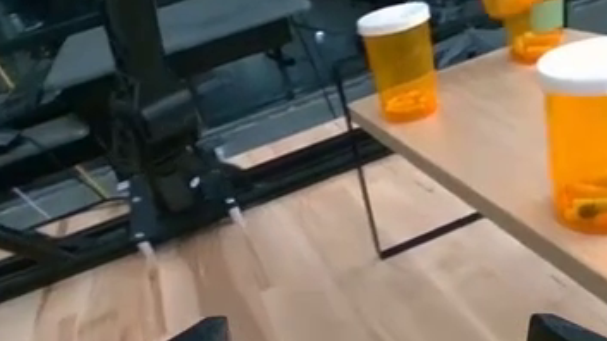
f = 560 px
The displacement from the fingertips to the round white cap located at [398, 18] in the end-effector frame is 0.03m to the right, 0.06m up and 0.28m forward.
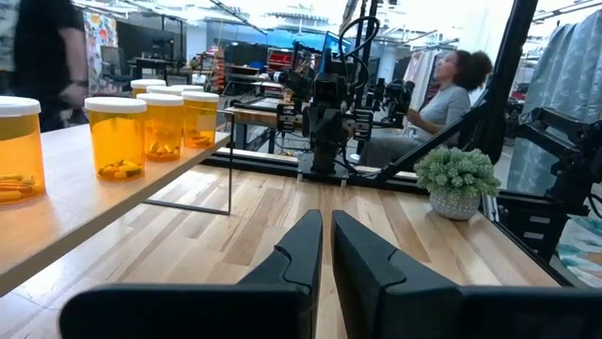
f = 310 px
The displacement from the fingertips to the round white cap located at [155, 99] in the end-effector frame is 0.15m to the left, 0.02m up and 0.20m forward.
